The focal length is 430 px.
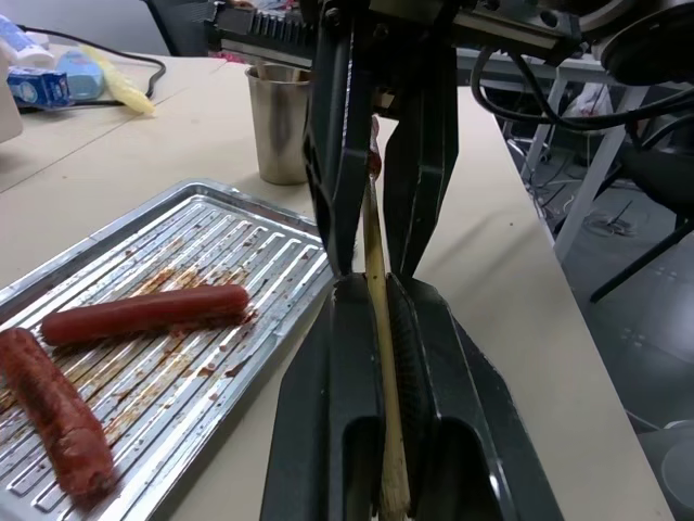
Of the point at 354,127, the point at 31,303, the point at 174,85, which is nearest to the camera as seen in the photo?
the point at 354,127

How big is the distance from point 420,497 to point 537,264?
0.255 metres

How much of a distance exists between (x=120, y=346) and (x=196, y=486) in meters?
0.083

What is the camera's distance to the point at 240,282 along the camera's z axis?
244 millimetres

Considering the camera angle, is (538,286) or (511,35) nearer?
(511,35)

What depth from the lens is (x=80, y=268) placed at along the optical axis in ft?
0.795

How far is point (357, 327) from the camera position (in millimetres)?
72

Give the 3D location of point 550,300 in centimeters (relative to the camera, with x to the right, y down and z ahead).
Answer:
(12.4, 2.3, 25.6)

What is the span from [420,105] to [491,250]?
20.2 centimetres

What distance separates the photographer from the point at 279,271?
25.4 cm

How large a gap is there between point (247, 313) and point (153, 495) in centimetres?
9.9

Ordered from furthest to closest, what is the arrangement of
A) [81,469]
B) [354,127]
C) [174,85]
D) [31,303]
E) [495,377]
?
[174,85] → [31,303] → [81,469] → [354,127] → [495,377]

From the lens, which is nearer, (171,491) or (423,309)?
(423,309)

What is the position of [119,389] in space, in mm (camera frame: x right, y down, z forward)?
(-97, 55, 183)

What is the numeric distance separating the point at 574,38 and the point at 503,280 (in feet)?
0.578

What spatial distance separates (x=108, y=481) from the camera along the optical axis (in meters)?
0.150

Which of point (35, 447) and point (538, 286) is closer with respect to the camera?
point (35, 447)

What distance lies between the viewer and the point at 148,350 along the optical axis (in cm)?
20.1

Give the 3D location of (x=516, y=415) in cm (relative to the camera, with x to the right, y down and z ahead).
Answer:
(2.5, 2.2, 6.1)

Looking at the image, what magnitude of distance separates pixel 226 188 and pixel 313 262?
108 millimetres

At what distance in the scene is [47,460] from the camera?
6.15 inches

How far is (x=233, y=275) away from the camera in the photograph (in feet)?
0.815

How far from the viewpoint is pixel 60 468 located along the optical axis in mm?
146
